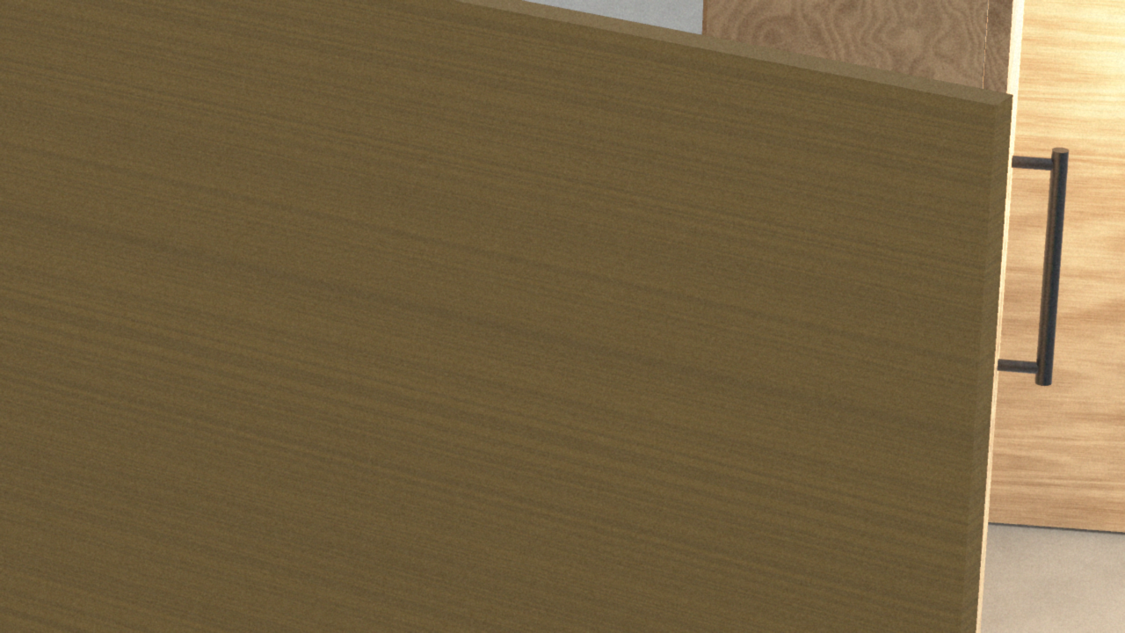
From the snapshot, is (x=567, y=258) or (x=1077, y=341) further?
(x=1077, y=341)

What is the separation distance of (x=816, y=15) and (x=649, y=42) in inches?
13.59

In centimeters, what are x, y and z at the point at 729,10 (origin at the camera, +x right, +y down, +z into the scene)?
(9.6, -17.7, 237.4)

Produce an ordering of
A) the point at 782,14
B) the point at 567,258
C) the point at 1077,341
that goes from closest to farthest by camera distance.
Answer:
1. the point at 567,258
2. the point at 782,14
3. the point at 1077,341

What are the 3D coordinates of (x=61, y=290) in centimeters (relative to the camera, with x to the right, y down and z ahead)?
(-27.9, -1.4, 228.1)

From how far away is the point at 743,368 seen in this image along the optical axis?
2.071 metres

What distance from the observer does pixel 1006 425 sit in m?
2.922

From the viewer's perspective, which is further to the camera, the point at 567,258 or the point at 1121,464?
the point at 1121,464

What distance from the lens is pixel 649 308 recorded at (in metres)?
2.088

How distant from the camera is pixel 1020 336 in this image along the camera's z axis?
2.896 meters

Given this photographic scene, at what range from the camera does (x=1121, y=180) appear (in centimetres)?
284.6

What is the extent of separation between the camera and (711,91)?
6.662ft

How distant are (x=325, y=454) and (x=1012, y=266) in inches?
31.48

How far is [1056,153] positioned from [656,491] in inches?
22.05

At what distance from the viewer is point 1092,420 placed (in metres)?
2.912

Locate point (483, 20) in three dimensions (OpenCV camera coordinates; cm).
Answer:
(-4.0, -15.0, 208.5)

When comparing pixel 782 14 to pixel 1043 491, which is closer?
pixel 782 14

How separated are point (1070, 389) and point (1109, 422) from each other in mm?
38

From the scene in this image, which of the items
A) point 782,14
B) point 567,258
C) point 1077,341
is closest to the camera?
point 567,258

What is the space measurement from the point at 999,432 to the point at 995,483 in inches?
1.56

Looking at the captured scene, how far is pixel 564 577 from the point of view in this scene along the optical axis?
216.7 cm

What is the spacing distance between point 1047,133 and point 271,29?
843mm

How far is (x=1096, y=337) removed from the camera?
9.480ft
